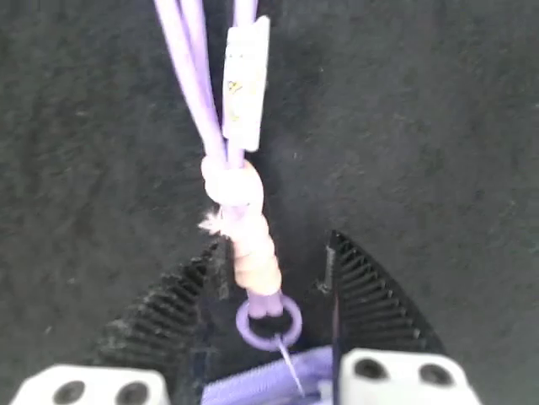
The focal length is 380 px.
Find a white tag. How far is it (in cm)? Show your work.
Position in the image: (248, 42)
Edges: (238, 145), (249, 26)
Span in the image = √((249 - 238)² + (145 - 26)²) = 120 px
Real span ≈ 3.1 cm
Distance = focal length · real span / span in the image = 380 · 3.1 / 120 = 9.8 cm
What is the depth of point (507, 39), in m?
0.124
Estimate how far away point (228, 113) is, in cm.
10.5
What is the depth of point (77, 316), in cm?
14.4
